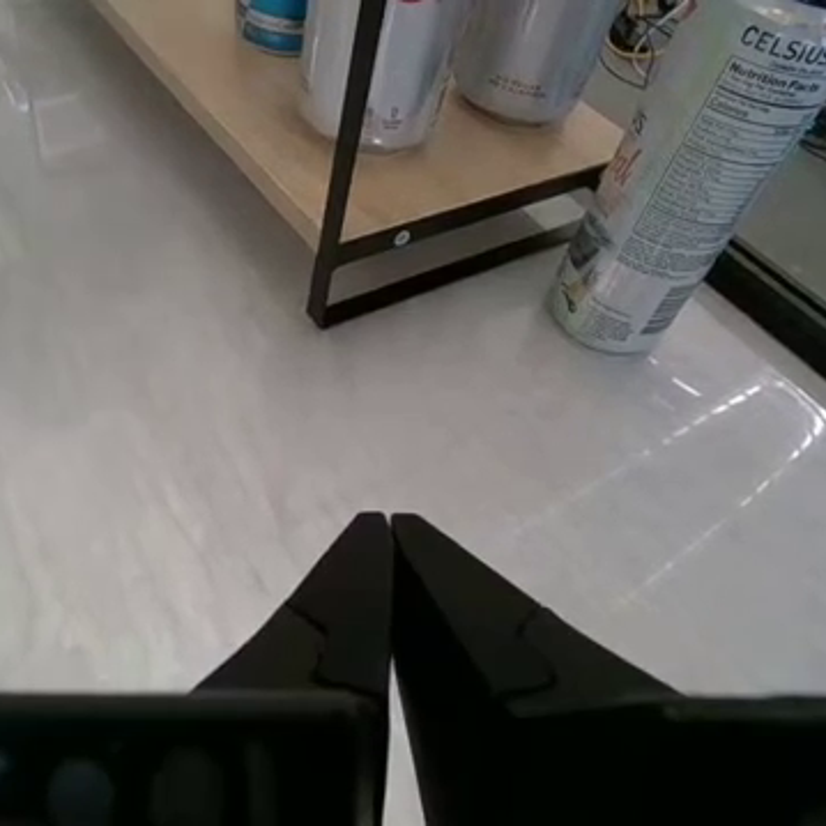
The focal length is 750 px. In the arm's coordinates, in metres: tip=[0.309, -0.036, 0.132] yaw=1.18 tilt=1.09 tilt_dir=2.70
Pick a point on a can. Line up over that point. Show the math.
Can: pixel (758, 60)
Going straight down, the gripper lands at: (305, 807)
Error right in the image ≈ 0.135 m
Error up in the image ≈ 0.192 m
Image right, in the arm's axes = (cos(yaw), sin(yaw)) = (cos(1.18), sin(1.18)) = (0.381, 0.925)
Image up, in the arm's axes = (-sin(yaw), cos(yaw)) = (-0.925, 0.381)
Move = error right × image right + error up × image up = 0.135 × (0.381, 0.925) + 0.192 × (-0.925, 0.381) = (-0.126, 0.198) m
Target = tip + move = (0.309, -0.036) + (-0.126, 0.198) = (0.183, 0.162) m
Length of the move = √((-0.126)² + 0.198²) = 0.235 m
Lined up to begin with (within 0.02 m)? 0.235 ≥ 0.02, so no
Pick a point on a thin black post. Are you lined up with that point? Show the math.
Thin black post: pixel (353, 102)
Going straight down, the gripper lands at: (305, 807)
Error right in the image ≈ 0.005 m
Error up in the image ≈ 0.192 m
Image right, in the arm's axes = (cos(yaw), sin(yaw)) = (cos(1.18), sin(1.18)) = (0.381, 0.925)
Image up, in the arm's axes = (-sin(yaw), cos(yaw)) = (-0.925, 0.381)
Move = error right × image right + error up × image up = 0.005 × (0.381, 0.925) + 0.192 × (-0.925, 0.381) = (-0.176, 0.078) m
Target = tip + move = (0.309, -0.036) + (-0.176, 0.078) = (0.133, 0.042) m
Length of the move = √((-0.176)² + 0.078²) = 0.193 m
Lined up (within 0.02 m)? 0.193 ≥ 0.02, so no
